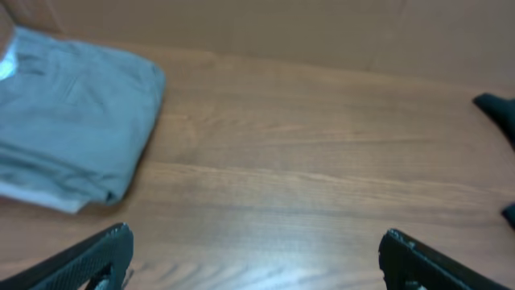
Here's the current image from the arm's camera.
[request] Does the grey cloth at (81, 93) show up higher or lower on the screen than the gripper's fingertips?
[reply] higher
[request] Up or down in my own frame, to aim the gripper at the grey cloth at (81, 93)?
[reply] down
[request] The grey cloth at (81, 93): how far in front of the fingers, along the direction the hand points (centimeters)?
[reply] 30.8
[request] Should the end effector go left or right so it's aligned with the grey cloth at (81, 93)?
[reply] left
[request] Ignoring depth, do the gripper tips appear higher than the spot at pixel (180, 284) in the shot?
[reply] yes
